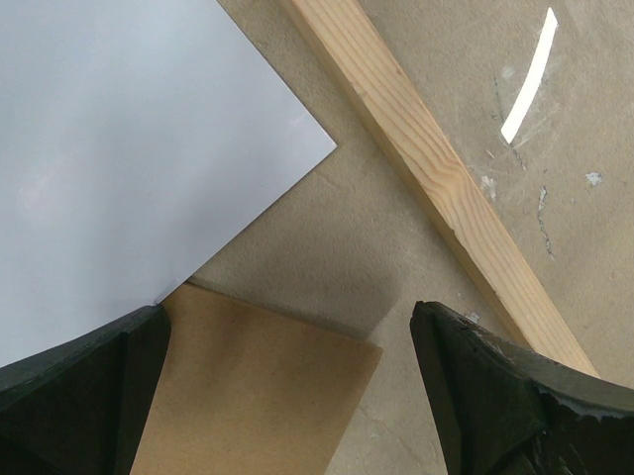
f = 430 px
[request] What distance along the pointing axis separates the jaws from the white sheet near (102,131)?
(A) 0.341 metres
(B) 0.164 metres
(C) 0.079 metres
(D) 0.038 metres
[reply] D
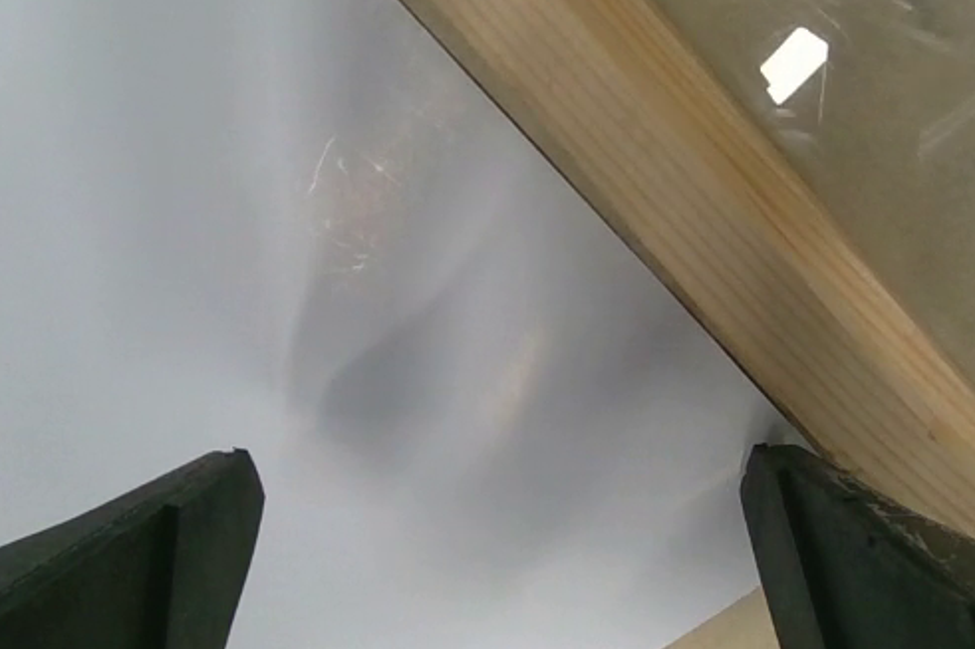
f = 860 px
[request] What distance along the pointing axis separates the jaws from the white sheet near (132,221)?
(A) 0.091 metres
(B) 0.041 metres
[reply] B
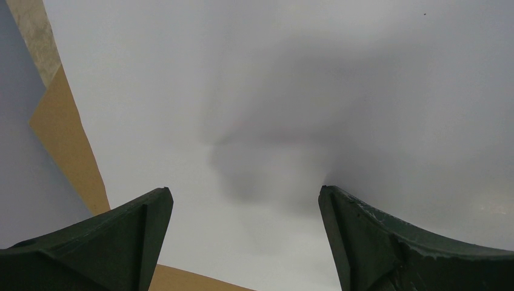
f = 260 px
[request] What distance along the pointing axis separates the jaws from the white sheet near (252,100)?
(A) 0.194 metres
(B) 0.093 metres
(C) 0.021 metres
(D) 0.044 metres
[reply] D
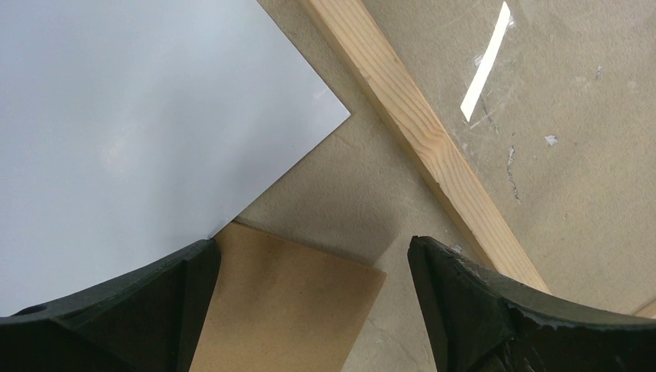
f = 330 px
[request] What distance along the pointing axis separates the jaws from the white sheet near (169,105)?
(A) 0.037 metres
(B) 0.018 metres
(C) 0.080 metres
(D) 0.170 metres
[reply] A
